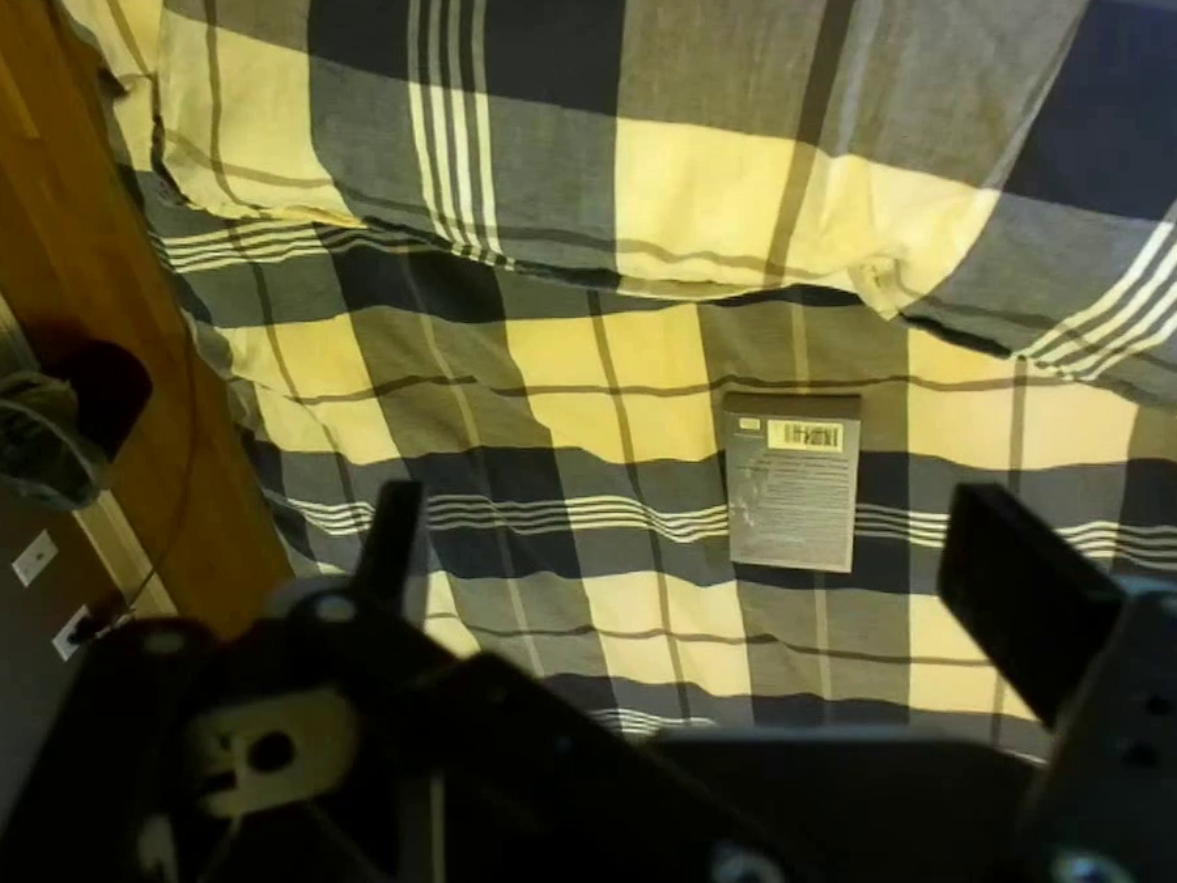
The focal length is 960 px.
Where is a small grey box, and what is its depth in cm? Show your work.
Location: (793, 485)
Opposite edges: (726, 482), (858, 484)
Size in the image = √((858 − 726)² + (484 − 482)²) = 132 px
Actual size ≈ 10.7 cm
Depth = focal length × actual size / size in the image = 960 × 10.7 / 132 = 77.8 cm
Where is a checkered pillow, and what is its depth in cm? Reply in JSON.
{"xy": [726, 98], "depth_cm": 37.9}
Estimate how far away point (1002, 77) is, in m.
0.340
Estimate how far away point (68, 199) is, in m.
1.939
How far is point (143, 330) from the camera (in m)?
2.106
